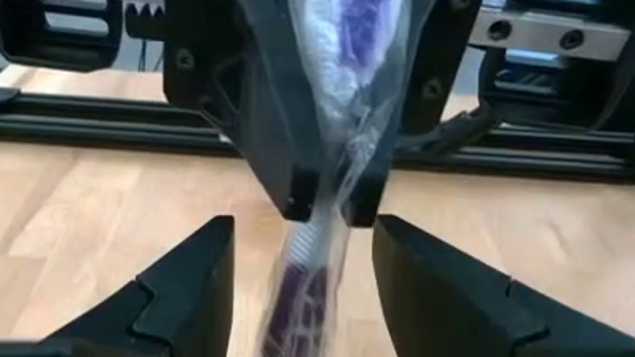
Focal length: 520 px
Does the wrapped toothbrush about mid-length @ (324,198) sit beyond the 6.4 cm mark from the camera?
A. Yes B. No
A. Yes
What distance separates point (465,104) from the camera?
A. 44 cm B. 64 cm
B. 64 cm
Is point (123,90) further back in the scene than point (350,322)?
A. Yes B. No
A. Yes
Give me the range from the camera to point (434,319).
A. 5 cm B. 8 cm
B. 8 cm
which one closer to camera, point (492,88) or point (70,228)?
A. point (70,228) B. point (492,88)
B. point (492,88)
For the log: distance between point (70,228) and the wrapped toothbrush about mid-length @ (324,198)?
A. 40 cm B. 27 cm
A. 40 cm
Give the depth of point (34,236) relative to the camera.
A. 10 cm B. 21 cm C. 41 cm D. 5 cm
C. 41 cm
